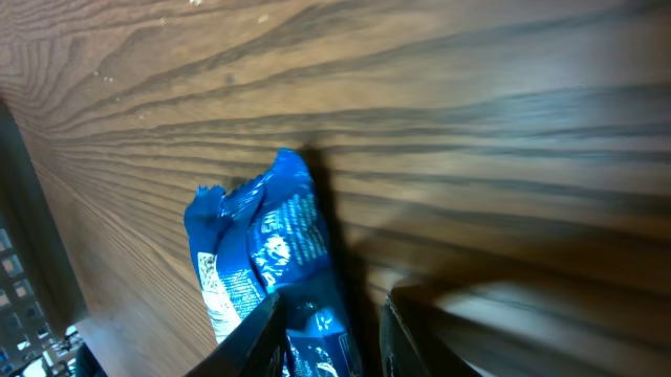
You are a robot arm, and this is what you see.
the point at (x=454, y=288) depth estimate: 82 mm
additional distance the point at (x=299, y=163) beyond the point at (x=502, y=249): 20 mm
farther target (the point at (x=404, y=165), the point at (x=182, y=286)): the point at (x=182, y=286)
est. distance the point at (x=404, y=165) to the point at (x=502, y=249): 28 mm
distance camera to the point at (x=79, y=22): 178 mm
